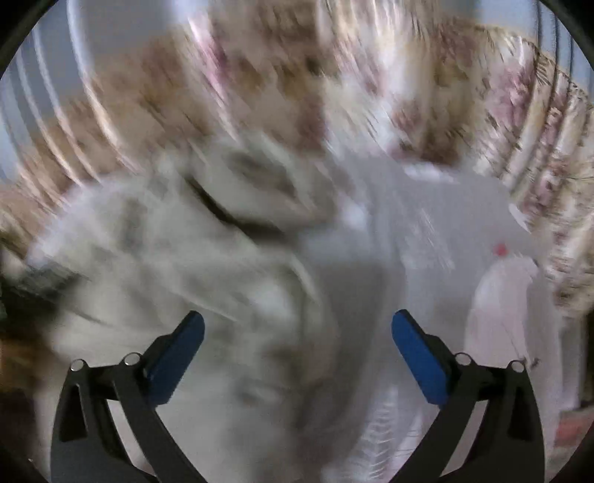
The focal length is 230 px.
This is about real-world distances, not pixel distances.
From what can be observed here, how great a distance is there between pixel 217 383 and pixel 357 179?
25.2 centimetres

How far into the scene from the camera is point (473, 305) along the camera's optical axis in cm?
14.4

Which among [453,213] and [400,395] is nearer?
[400,395]

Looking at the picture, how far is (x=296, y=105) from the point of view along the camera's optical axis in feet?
1.12

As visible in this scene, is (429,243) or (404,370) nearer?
(404,370)

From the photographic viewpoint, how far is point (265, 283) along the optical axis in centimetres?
17.6

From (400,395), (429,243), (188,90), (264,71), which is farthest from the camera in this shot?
(188,90)

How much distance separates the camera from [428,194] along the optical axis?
229 mm

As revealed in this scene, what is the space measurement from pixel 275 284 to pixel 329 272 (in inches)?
1.78

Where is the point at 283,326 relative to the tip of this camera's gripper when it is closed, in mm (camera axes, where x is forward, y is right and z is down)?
(34, -11, 25)

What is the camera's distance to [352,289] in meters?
0.17

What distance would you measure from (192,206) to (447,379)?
0.20m

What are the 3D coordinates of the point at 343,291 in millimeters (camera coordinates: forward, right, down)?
(174, 36, 37)

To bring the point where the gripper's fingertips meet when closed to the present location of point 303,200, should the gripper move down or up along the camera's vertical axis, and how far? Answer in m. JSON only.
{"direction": "up", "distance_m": 0.076}

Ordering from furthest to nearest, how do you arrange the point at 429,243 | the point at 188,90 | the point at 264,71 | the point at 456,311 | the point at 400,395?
the point at 188,90 > the point at 264,71 > the point at 429,243 > the point at 456,311 > the point at 400,395

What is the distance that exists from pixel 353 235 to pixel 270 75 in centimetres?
27.7

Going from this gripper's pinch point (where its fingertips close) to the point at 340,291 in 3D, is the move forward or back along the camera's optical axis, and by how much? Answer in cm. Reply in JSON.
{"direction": "forward", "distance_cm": 4.5}

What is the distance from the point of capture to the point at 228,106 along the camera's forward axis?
0.30 meters

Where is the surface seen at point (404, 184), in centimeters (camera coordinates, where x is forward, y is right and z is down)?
(24.3, 12.7, -7.0)

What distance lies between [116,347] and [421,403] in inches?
10.05

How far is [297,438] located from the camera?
10.9cm

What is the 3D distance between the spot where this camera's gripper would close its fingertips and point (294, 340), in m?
0.04

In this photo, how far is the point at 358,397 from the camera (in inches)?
4.83

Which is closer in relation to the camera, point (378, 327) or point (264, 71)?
point (378, 327)

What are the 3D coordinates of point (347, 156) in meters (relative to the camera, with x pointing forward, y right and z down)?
(0.389, 0.092, -0.159)

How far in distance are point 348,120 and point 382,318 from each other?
312mm

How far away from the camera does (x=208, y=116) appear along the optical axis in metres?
0.38
